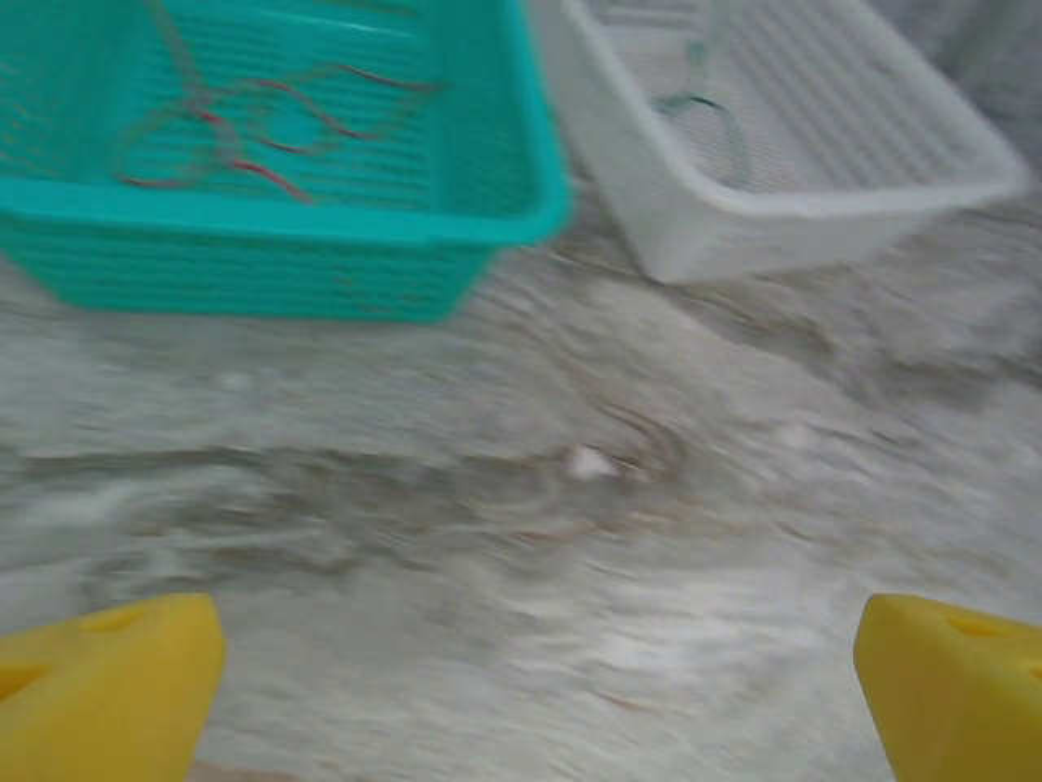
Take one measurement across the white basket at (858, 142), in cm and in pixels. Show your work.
Physical size ≈ 27.6 cm
Edges: (573, 141), (1003, 141)
Apparent size = 1003 − 573 = 430 px
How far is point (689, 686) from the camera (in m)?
0.28
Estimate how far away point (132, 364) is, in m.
0.30
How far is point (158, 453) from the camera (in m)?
0.28
